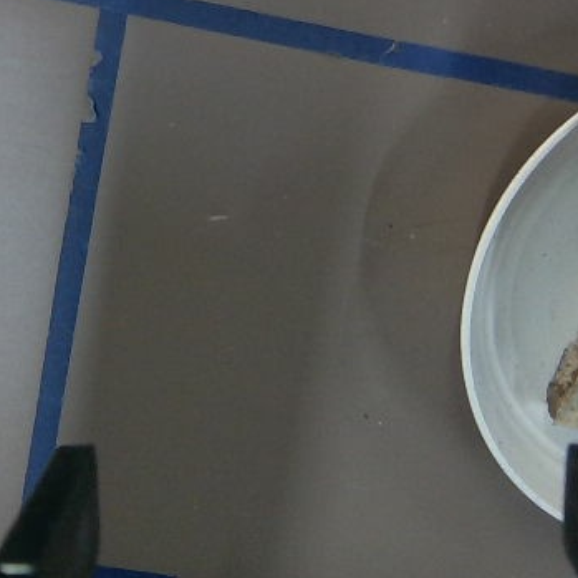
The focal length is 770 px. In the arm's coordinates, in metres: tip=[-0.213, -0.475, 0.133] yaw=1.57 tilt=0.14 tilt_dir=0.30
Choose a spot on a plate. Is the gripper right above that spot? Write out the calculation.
Plate: pixel (509, 337)
Going straight down, the gripper lands at: (281, 251)
Offset right in the picture ≈ 0.089 m
Offset up in the picture ≈ -0.035 m
Picture right, in the arm's axes = (cos(yaw), sin(yaw)) = (cos(1.57), sin(1.57)) = (0.001, 1.000)
Picture up, in the arm's axes = (-sin(yaw), cos(yaw)) = (-1.000, 0.001)
Move = offset right × picture right + offset up × picture up = 0.089 × (0.001, 1.000) + (-0.035) × (-1.000, 0.001) = (0.035, 0.089) m
New position = tip + move = (-0.213, -0.475) + (0.035, 0.089) = (-0.178, -0.386) m
Length of the move = √(0.035² + 0.089²) = 0.096 m
Lined up (within 0.02 m)? 0.096 ≥ 0.02, so no
